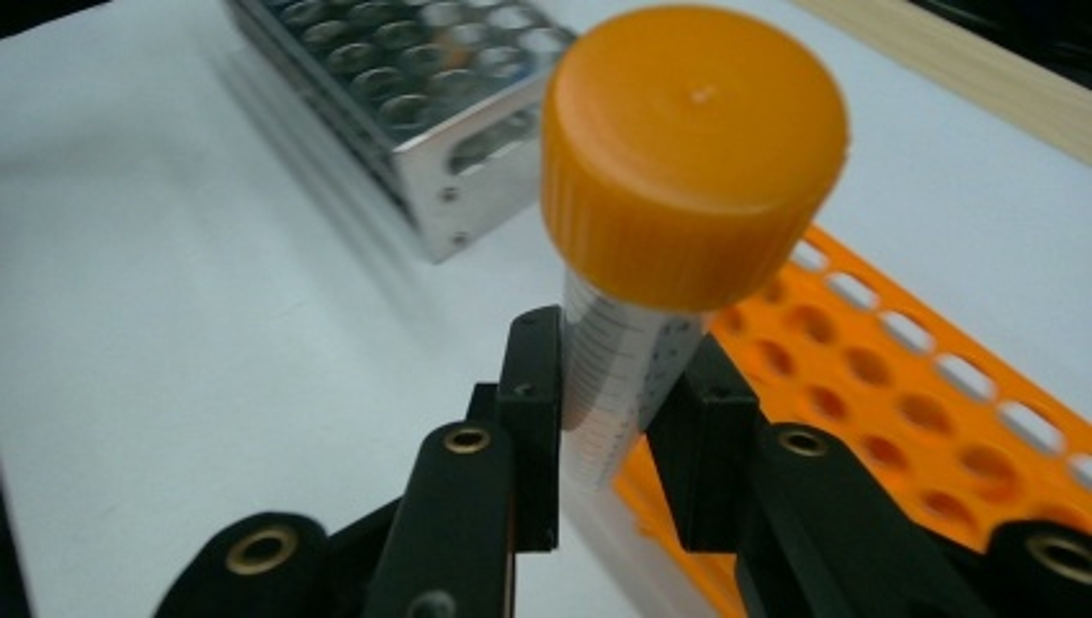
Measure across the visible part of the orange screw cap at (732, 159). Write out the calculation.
Actual size ≈ 2.3 cm
Edge pixels: (545, 154), (841, 162)
Size in pixels = √((841 − 545)² + (162 − 154)²) = 296 px
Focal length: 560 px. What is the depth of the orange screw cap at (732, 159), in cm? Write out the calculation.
Depth = focal length × actual size ÷ size in pixels = 560 × 2.3 ÷ 296 = 4.4 cm
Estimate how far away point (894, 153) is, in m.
0.303
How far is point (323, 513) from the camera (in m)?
0.218
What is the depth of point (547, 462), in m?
0.074
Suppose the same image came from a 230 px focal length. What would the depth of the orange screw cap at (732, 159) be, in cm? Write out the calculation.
Depth = focal length × actual size ÷ size in pixels = 230 × 2.3 ÷ 296 = 1.8 cm
